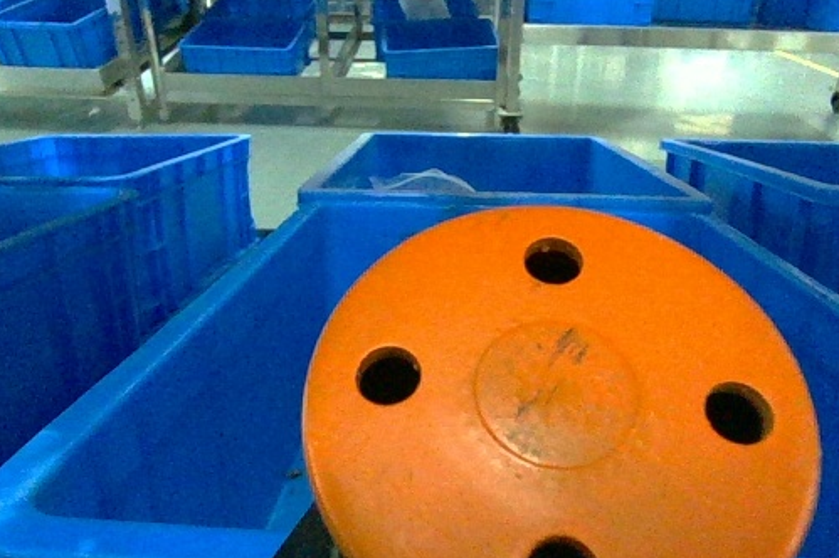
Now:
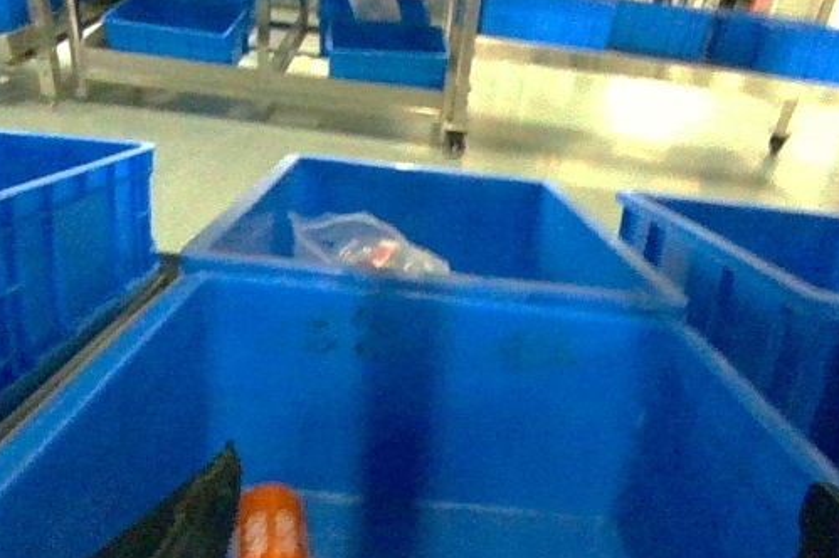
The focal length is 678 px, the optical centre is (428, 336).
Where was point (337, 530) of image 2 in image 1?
hidden
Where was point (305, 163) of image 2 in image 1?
[379, 139]
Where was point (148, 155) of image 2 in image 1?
[246, 143]
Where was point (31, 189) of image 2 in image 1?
[169, 165]
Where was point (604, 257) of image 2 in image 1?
[645, 181]
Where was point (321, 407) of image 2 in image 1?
hidden
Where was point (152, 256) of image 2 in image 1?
[253, 231]
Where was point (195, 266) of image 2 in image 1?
[312, 198]
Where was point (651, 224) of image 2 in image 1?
[693, 161]
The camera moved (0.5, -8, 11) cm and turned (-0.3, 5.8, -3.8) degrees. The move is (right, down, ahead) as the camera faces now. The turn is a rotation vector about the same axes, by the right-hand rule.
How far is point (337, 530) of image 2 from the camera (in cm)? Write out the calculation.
Match in image 1: hidden, so can't triangulate
Estimated depth ~ 44.6 cm
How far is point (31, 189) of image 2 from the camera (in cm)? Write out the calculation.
Match in image 1: (169, 165)
Lens distortion: small
With the camera's turn undone = (169, 165) rotated by (0.3, -5.8, 3.8) degrees = (99, 134)
Shift in x = 99 - 31 = 68 px
Pixels from centre = 99 - 428 = -329 px
Depth = (focal length * move right - pixels from centre * move ahead) / shift = (678 * 0.5 - (-329) * 11) / 68 = (339 - (-3619)) / 68 = 3958 / 68 = 58.2 cm
